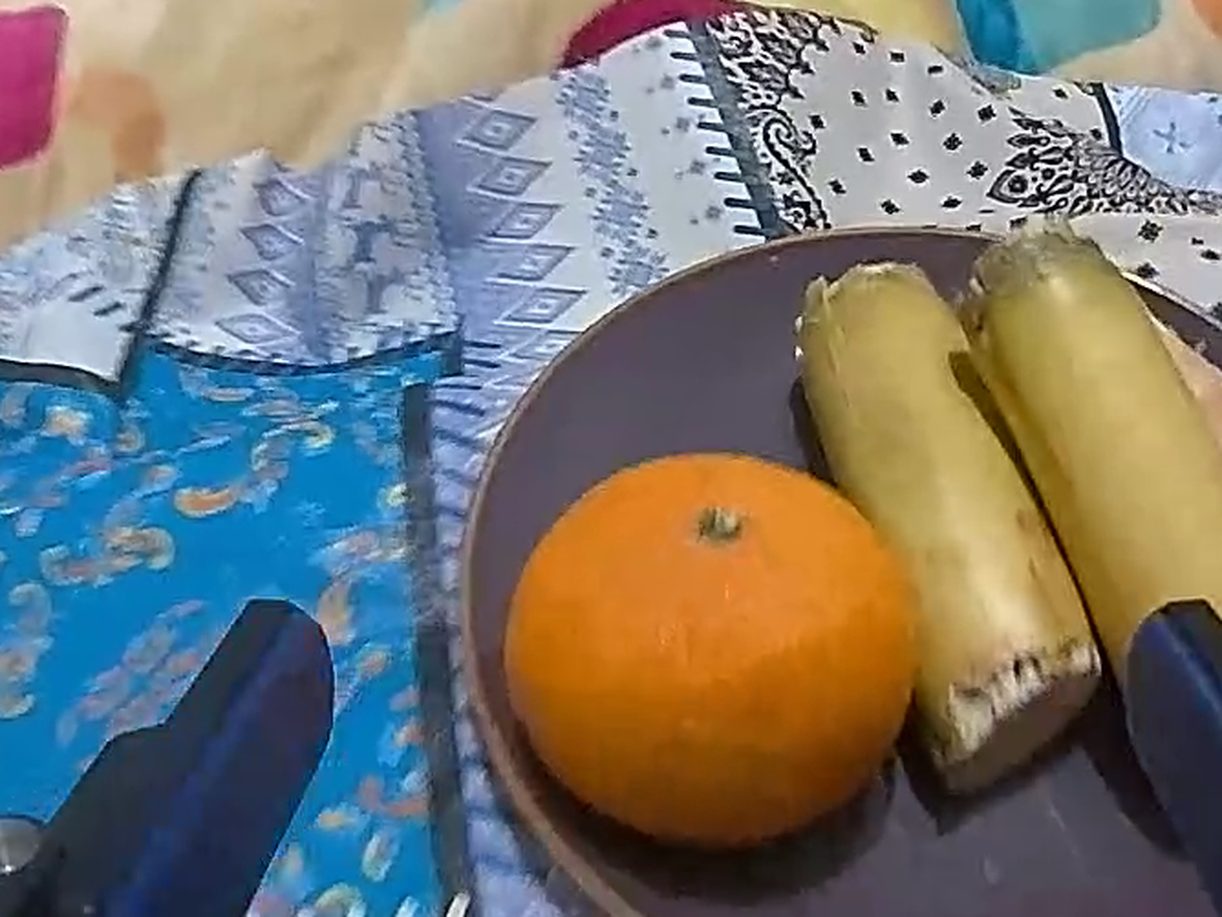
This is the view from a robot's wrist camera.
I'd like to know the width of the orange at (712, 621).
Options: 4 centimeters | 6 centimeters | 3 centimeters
6 centimeters
